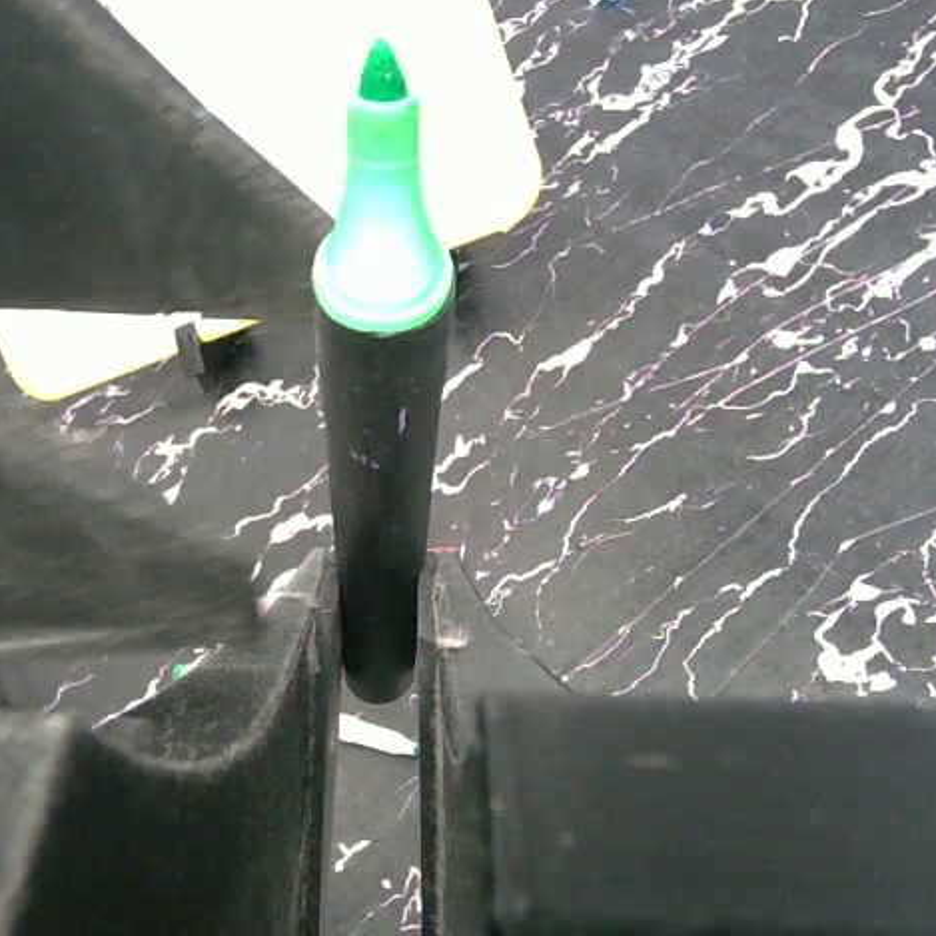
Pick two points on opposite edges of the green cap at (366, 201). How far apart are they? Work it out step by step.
True span ≈ 2.4 cm
Opposite edges: (347, 106), (394, 332)
Span in the image = √((394 - 347)² + (332 - 106)²) = 231 px
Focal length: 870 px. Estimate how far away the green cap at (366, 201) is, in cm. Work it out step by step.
Depth = focal length × true span / span in the image = 870 × 2.4 / 231 = 9.0 cm
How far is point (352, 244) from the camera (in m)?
0.095
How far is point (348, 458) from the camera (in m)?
0.110
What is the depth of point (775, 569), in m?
0.330
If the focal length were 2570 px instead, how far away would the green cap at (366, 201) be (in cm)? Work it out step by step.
Depth = focal length × true span / span in the image = 2570 × 2.4 / 231 = 26.7 cm
